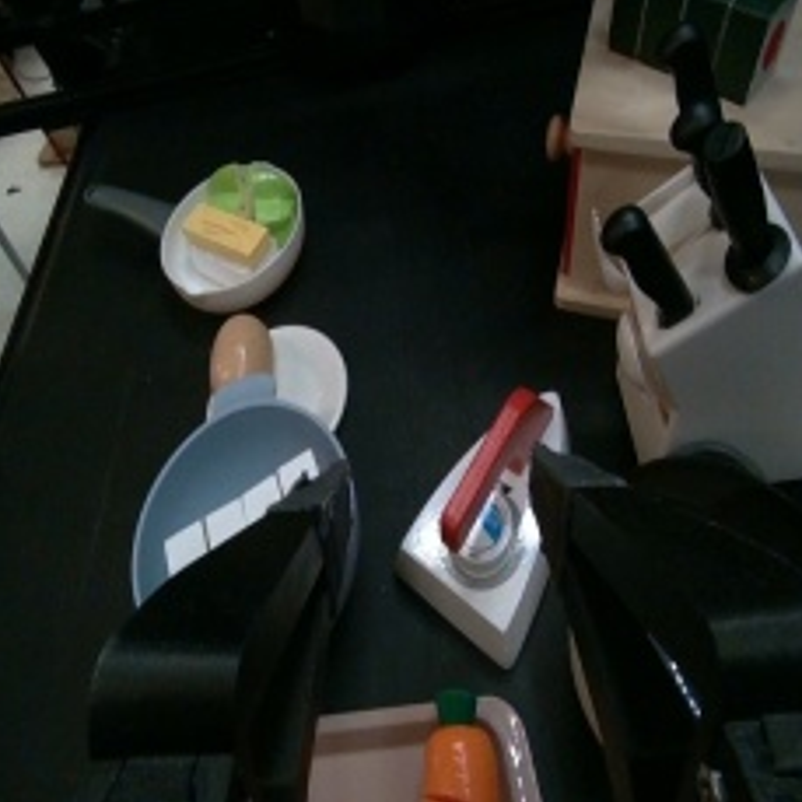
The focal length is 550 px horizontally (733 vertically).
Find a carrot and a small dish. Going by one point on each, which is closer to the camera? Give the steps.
Carrot: at (464, 789), depth: about 24.2 cm
Small dish: at (313, 376), depth: about 41.7 cm
Compare the depths: 24.2 < 41.7
Closer: carrot
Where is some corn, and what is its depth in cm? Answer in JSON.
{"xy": [225, 222], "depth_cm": 47.6}
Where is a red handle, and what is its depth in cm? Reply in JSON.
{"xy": [488, 471], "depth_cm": 27.1}
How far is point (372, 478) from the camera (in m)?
0.368
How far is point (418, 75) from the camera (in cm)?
63.5
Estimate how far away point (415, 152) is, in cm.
55.7
